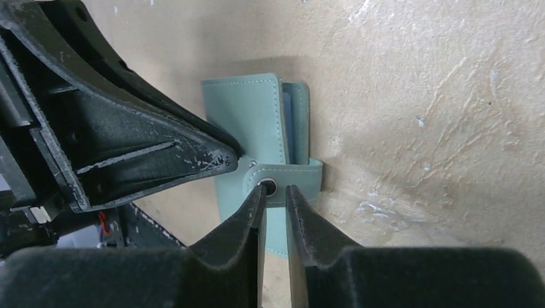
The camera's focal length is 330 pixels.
<question>Find the difference in distance from the camera, pixel (226, 4) versus pixel (543, 98).</question>
<answer>Approximately 93 mm</answer>
<question>Depth-wise, pixel (106, 57) or pixel (89, 220): which comes first?</question>
<answer>Pixel (106, 57)</answer>
<question>Tell me how far it is between pixel (226, 4) and pixel (106, 57).</question>
<answer>Approximately 75 mm</answer>
